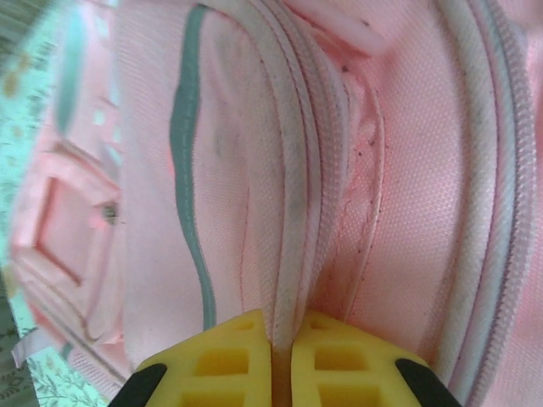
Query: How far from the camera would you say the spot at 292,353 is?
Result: 68 millimeters.
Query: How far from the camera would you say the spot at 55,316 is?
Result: 287 millimeters.
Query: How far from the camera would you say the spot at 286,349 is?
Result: 74 millimeters.
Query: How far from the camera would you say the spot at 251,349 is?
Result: 69 millimeters.
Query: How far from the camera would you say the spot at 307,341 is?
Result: 72 millimeters.
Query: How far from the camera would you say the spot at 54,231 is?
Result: 285 millimeters.
